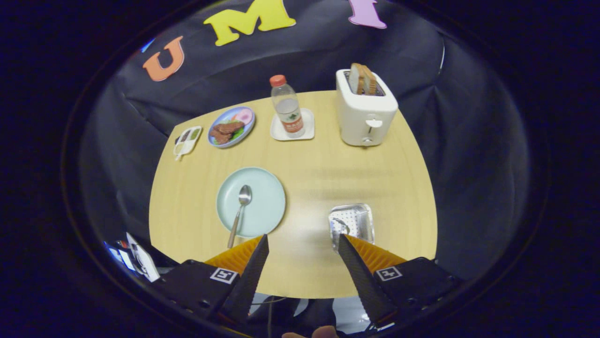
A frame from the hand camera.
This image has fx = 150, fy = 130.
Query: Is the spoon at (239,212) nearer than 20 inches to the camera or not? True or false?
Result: True
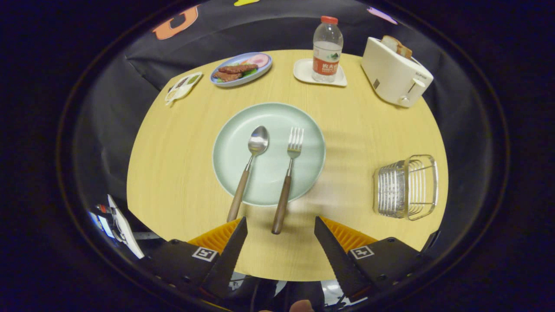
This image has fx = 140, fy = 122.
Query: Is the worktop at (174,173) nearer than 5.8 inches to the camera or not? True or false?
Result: False
